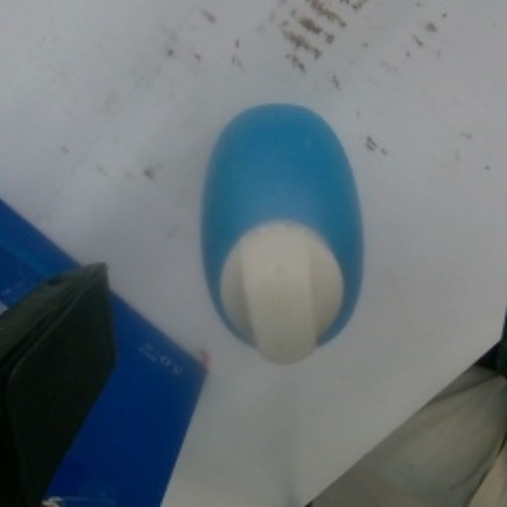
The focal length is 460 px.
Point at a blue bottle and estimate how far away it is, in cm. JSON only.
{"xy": [279, 220], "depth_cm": 12.7}
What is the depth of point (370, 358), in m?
0.330
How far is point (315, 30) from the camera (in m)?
0.276
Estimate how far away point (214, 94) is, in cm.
28.9
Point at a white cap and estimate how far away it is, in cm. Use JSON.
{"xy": [284, 279], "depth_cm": 11.4}
